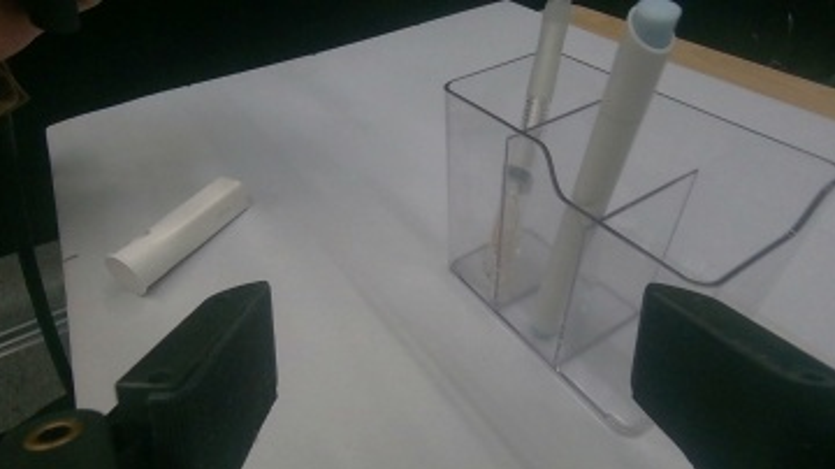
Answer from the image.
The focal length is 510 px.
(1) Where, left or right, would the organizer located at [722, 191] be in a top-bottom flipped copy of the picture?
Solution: right
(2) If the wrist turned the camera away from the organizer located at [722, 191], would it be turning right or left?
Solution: left
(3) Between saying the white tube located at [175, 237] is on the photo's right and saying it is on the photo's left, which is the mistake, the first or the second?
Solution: the first
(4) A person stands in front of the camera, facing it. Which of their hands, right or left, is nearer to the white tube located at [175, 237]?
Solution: right
